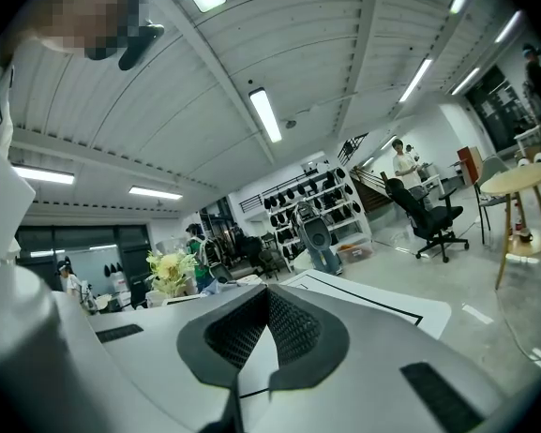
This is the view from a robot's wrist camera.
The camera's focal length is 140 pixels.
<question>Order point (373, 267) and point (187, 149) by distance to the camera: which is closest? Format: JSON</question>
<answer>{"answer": "point (373, 267)"}</answer>
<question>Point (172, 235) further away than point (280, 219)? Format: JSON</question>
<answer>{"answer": true}</answer>
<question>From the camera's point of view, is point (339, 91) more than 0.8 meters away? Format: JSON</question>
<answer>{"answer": true}</answer>
